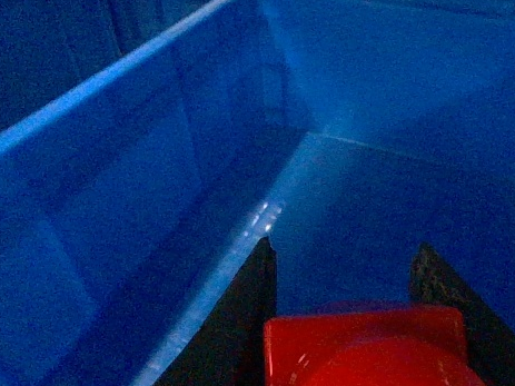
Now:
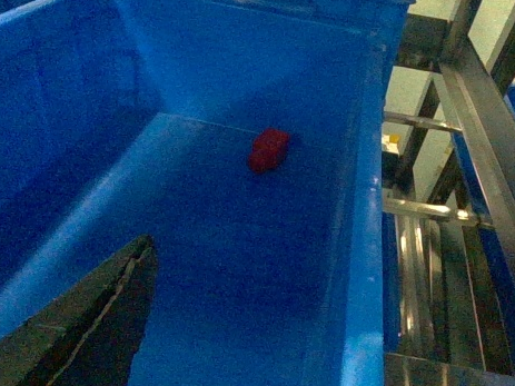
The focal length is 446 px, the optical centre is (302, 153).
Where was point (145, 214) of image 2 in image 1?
[298, 269]
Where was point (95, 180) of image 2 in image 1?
[242, 221]
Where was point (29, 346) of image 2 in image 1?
on the gripper
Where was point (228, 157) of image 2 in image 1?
[393, 193]
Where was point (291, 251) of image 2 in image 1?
hidden
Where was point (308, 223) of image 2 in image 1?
[506, 297]
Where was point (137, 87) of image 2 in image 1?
[286, 104]
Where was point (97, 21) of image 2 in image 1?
[244, 35]
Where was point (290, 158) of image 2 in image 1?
[472, 197]
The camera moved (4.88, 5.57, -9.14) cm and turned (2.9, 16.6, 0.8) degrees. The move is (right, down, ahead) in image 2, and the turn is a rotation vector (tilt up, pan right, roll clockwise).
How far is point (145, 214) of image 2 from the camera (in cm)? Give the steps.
In image 1: (298, 269)
Lens distortion: small
Without the rotation = (298, 269) rotated by (-2.9, -16.6, -0.8) degrees = (165, 301)
Shift in y = 301 − 214 = 87 px
Pixels from centre = 301 − 153 = 148 px
Depth = (focal length × move down − pixels from centre × move ahead) ÷ shift = (446 × 5.57 − 148 × (-9.14)) ÷ 87 = (2484.22 − (-1352.72)) ÷ 87 = 3836.94 ÷ 87 = 44.1 cm
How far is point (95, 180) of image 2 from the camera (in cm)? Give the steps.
In image 1: (242, 221)
Lens distortion: small
Without the rotation = (242, 221) rotated by (-2.9, -16.6, -0.8) degrees = (101, 253)
Shift in y = 253 − 180 = 73 px
Pixels from centre = 253 − 153 = 100 px
Depth = (focal length × move down − pixels from centre × move ahead) ÷ shift = (446 × 5.57 − 100 × (-9.14)) ÷ 73 = (2484.22 − (-914)) ÷ 73 = 3398.22 ÷ 73 = 46.6 cm
